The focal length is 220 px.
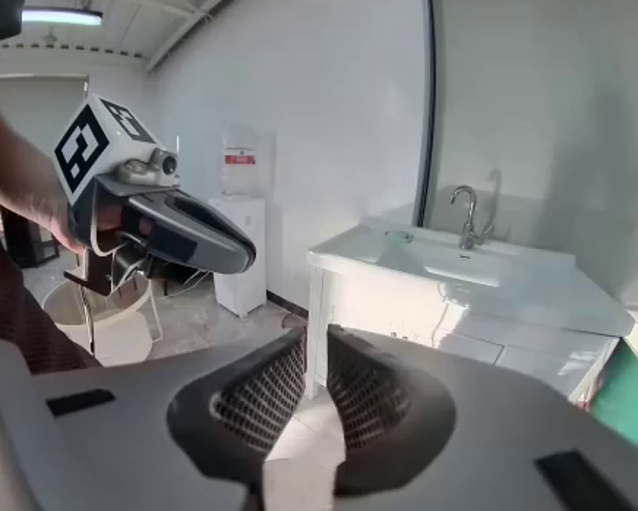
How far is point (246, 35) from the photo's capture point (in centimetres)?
114.8

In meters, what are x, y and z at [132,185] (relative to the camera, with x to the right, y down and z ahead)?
(-0.165, -0.055, 0.154)

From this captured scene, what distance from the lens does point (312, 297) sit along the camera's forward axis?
0.804m

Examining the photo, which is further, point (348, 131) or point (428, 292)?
point (348, 131)

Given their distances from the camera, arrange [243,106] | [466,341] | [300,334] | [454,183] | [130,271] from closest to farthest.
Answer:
1. [300,334]
2. [130,271]
3. [466,341]
4. [454,183]
5. [243,106]

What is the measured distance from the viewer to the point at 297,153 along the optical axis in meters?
1.194

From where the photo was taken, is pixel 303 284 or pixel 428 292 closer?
pixel 428 292

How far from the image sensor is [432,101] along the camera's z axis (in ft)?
2.683

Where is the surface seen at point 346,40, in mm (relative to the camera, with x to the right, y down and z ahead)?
(142, -1100, 810)

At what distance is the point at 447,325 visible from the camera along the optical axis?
55.8 cm

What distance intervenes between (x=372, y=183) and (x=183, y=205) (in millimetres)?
948

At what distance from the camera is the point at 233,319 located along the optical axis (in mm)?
1509

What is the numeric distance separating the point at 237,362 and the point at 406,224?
3.308 ft

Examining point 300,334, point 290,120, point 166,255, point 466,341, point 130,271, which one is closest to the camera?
point 300,334

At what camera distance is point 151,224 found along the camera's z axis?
0.148m

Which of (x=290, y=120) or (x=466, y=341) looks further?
(x=290, y=120)

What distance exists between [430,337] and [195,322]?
1443mm

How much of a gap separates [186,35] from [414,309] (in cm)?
345.2

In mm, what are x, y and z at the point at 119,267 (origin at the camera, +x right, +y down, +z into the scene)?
(-187, 19, 170)

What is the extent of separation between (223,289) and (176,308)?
417mm

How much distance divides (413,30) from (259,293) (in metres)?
1.850

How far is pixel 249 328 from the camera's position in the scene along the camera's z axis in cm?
145.2

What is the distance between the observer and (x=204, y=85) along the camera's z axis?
5.168ft
